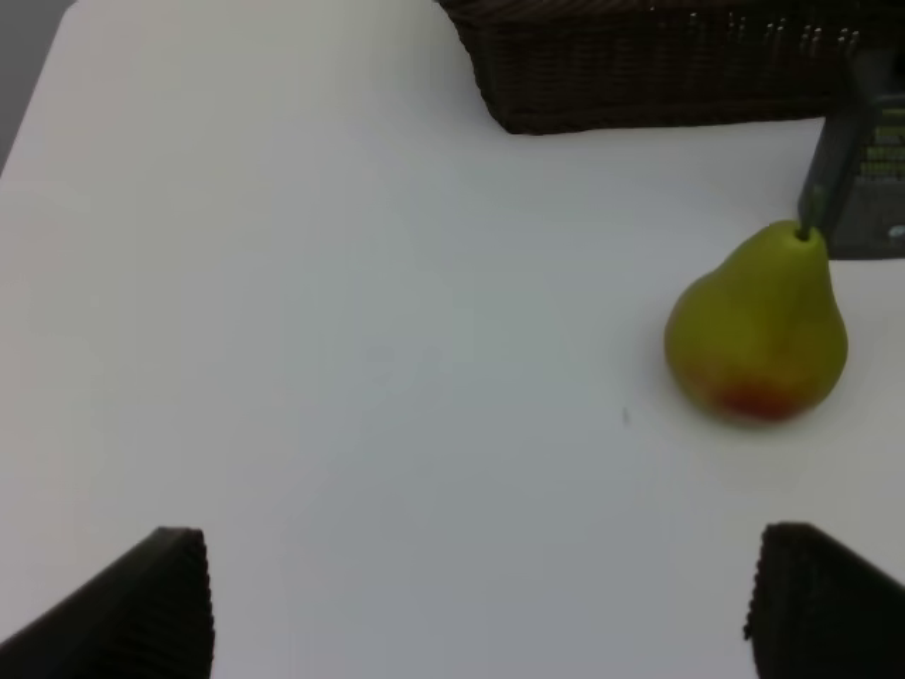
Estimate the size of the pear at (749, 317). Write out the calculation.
Actual size ≈ 7.5 cm
Endpoints: (734, 252), (774, 421)
Size in the image = √((774 - 734)² + (421 - 252)²) = 174 px
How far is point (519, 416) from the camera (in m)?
0.392
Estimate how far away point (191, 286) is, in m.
0.447
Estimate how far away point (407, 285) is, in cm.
44.0
